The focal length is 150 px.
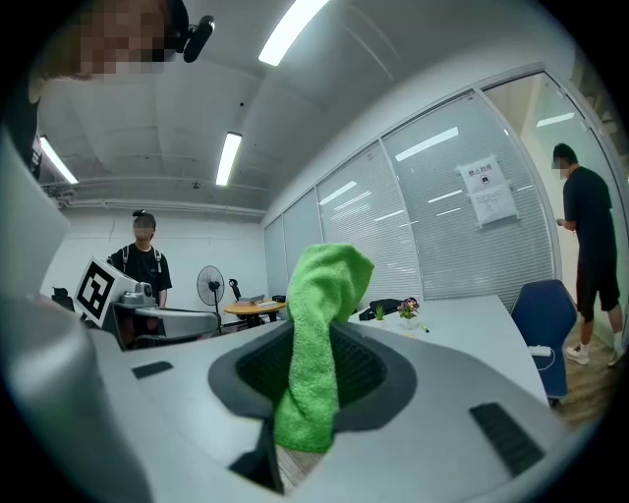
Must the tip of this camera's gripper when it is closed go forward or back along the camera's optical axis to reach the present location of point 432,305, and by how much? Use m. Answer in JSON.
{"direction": "forward", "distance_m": 0.767}

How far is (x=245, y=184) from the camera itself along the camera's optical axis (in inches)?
133.48

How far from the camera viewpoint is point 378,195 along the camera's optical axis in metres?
1.357

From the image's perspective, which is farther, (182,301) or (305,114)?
(182,301)

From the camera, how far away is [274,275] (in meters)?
3.230

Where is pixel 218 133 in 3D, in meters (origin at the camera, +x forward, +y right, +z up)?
(1.963, -1.708, 2.067)

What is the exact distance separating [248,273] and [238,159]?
262.4 centimetres

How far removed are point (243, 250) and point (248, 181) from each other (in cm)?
176.2

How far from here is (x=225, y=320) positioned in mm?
2898

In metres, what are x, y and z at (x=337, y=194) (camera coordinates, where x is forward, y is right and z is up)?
(1.784, 0.289, 0.690)

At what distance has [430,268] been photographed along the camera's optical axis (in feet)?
3.304

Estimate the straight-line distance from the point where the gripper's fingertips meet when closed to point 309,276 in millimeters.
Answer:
32

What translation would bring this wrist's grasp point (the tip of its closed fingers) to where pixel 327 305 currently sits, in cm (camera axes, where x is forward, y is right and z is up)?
(-0.1, 1.7, 1.1)

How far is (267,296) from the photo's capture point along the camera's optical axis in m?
3.552

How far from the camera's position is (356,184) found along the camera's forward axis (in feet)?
5.139

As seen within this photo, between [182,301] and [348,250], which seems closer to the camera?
[348,250]

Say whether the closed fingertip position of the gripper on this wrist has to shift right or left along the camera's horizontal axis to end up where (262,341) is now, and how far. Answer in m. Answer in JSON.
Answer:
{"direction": "left", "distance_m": 0.020}

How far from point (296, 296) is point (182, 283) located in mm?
3772

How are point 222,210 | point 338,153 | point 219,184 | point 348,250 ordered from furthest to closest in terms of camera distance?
point 222,210 > point 219,184 > point 338,153 > point 348,250

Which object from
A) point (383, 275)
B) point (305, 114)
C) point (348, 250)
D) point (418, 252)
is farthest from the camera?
point (305, 114)

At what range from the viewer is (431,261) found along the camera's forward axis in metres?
1.002

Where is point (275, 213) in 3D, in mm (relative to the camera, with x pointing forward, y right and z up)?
(3169, -859, 781)

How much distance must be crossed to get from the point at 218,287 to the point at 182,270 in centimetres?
100.6

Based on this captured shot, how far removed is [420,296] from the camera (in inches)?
40.90

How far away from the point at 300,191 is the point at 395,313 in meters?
2.237

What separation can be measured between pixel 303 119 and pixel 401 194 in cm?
216.6

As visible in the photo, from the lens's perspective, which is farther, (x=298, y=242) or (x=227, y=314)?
(x=227, y=314)
